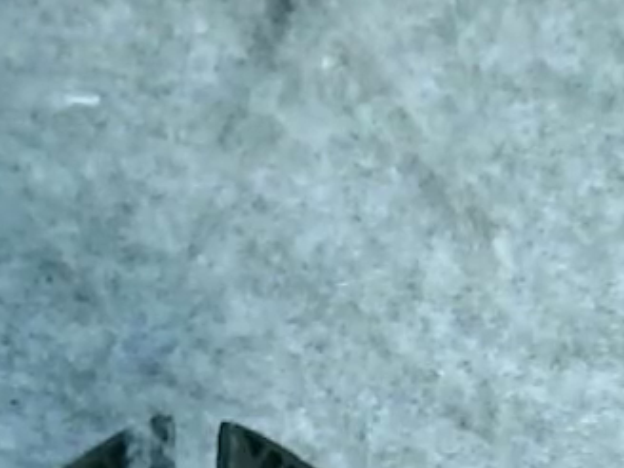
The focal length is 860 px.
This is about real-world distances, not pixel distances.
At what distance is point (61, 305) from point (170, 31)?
4.6 centimetres

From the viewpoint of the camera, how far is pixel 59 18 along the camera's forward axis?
0.432 feet

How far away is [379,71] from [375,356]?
0.046 metres

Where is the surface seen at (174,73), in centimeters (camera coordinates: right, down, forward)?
(-2.2, -2.5, 13.5)

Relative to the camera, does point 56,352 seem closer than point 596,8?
Yes

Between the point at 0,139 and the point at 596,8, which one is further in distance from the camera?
the point at 596,8

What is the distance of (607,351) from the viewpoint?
14.5 centimetres

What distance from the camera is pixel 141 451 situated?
0.368 ft

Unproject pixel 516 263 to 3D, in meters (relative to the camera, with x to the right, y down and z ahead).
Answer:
(0.033, 0.005, 0.143)

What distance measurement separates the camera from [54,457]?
4.83 inches

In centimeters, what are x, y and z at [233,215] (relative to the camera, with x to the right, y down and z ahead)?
(-1.2, -0.3, 13.3)

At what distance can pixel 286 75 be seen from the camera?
0.454 feet

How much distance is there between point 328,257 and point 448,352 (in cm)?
2.5

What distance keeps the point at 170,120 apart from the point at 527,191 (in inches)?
2.35

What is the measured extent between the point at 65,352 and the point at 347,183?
0.168ft

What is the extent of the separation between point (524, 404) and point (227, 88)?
0.229 ft

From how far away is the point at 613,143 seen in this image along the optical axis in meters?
0.150

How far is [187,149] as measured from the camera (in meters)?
0.133

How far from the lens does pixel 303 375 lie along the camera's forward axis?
13.3 centimetres

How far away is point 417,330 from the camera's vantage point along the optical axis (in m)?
0.138
